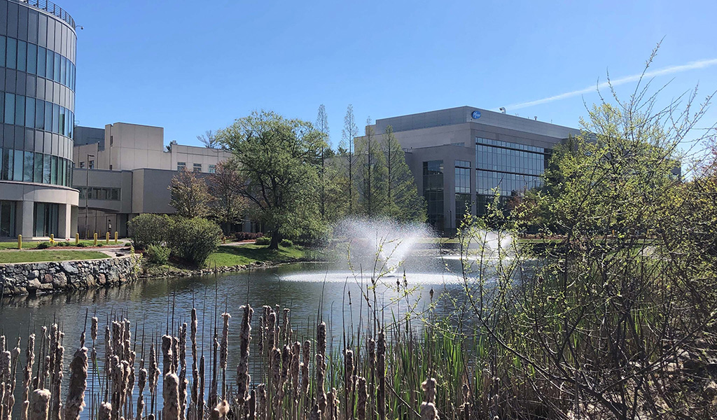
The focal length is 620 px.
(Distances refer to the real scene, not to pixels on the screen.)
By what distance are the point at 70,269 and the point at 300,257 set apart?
687 inches

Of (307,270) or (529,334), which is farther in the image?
(307,270)

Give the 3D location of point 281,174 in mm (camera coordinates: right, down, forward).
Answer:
(-4934, -2255, 39594)

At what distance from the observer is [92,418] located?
15.9 feet

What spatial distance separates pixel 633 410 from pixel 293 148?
3955 centimetres

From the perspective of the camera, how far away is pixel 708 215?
4.04 meters

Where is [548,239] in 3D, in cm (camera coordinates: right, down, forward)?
(148, 23, 483)

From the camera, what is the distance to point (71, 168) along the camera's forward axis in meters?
40.4

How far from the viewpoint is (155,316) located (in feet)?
49.2

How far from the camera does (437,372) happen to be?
5680 mm

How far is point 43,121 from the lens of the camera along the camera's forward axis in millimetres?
36812

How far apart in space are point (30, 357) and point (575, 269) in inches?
151

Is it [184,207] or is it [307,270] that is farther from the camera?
[184,207]

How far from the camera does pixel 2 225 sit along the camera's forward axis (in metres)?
35.4

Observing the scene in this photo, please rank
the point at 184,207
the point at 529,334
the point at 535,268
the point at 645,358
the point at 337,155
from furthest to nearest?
the point at 337,155, the point at 184,207, the point at 535,268, the point at 529,334, the point at 645,358

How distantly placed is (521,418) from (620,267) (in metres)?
1.67

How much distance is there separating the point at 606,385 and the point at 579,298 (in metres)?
1.25

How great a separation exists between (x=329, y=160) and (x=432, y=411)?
54.4 metres

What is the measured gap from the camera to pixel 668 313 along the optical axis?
3.18 metres

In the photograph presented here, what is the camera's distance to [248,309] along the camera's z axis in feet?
11.0

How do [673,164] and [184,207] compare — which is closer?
[673,164]

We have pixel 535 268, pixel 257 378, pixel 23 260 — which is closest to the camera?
pixel 535 268

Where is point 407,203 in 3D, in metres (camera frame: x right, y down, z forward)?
(4.12, -0.56, 51.84)
